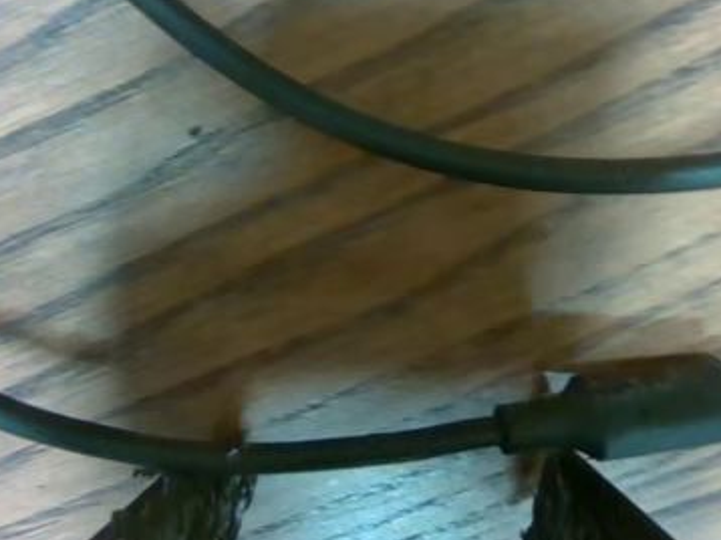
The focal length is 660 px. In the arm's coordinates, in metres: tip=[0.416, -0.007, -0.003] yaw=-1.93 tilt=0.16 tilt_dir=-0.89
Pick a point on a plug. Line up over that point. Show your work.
Plug: at (673, 401)
Where the gripper would land: (395, 476)
Error right in the image ~ 0.037 m
Error up in the image ~ 0.014 m
Image right, in the arm's axes = (cos(yaw), sin(yaw)) = (cos(-1.93), sin(-1.93)) = (-0.352, -0.936)
Image up, in the arm's axes = (-sin(yaw), cos(yaw)) = (0.936, -0.352)
Move = error right * image right + error up * image up = 0.037 * (-0.352, -0.936) + 0.014 * (0.936, -0.352) = (0.000, -0.040) m
Goal = tip + move = (0.416, -0.007) + (0.000, -0.040) = (0.416, -0.047) m
Length of the move = sqrt(0.000**2 + (-0.040)**2) = 0.040 m
Already lined up (within 0.02 m)? 0.040 >= 0.02, so no
